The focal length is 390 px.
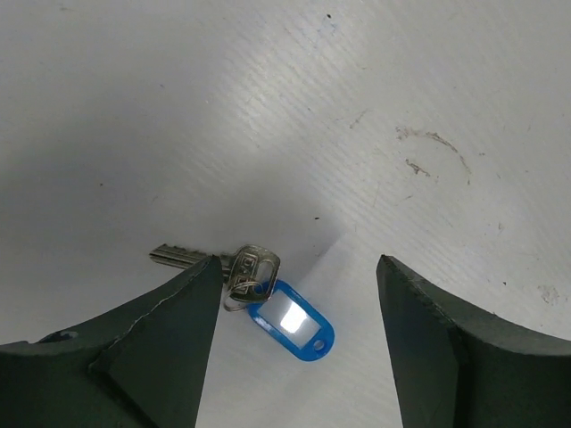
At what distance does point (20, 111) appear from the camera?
0.140 metres

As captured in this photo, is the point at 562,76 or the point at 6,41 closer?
the point at 6,41

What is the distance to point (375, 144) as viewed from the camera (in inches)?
6.62

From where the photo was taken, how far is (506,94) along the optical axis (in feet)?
0.572

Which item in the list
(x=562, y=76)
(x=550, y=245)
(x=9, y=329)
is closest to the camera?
(x=9, y=329)

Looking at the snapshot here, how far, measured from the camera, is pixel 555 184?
0.631 ft

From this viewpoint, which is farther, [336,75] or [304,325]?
[304,325]

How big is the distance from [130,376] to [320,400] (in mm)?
148

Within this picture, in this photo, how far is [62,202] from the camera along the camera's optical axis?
0.150 meters

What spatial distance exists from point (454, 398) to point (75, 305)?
147 mm

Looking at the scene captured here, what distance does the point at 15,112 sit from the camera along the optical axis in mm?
140

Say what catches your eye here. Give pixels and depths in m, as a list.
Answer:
- key (253,268): 0.169 m

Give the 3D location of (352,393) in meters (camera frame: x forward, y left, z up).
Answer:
(0.200, -0.036, -0.094)

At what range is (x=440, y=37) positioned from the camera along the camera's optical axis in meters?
0.162

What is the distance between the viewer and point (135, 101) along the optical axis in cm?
14.6

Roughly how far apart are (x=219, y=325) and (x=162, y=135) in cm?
8.5

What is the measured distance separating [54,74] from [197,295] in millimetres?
94

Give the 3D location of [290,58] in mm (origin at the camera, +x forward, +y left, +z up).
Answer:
(153, -2, 61)
